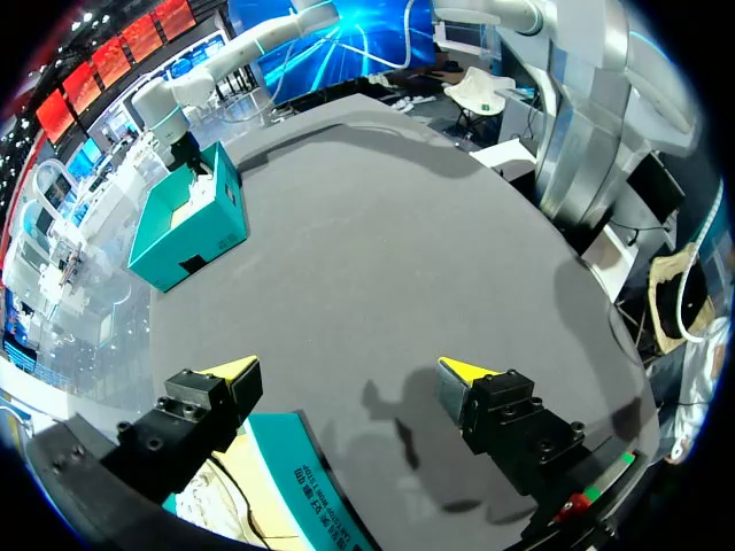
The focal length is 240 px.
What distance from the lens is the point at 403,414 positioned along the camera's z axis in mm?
303

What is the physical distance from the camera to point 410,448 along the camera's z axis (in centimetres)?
27.6

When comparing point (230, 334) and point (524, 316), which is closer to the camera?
point (524, 316)

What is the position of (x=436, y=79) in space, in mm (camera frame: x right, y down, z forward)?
(1178, -2995, 2697)

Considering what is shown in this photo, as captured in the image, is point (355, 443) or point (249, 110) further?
point (249, 110)

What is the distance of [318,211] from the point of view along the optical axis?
1.710 feet

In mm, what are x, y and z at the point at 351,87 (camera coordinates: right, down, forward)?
(-113, -2580, 2626)

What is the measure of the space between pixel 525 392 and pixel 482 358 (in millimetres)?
300

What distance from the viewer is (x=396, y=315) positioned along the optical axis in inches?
14.99

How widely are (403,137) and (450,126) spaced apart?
1.860 meters

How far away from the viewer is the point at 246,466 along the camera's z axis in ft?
0.913

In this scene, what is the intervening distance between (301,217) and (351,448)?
462mm

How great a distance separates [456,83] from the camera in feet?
8.080

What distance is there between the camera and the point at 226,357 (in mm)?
388

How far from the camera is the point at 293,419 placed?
0.298m

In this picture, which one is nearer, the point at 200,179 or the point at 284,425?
the point at 284,425

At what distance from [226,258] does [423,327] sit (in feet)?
1.472

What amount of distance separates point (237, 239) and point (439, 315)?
0.456m

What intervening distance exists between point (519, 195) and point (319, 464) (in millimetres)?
659

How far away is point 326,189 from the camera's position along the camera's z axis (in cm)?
55.5

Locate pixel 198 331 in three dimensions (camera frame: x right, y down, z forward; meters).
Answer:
(-0.344, 0.119, 0.424)

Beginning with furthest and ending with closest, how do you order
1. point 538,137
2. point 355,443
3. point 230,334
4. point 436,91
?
point 436,91, point 538,137, point 230,334, point 355,443

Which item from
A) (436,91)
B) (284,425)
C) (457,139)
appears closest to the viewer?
(284,425)
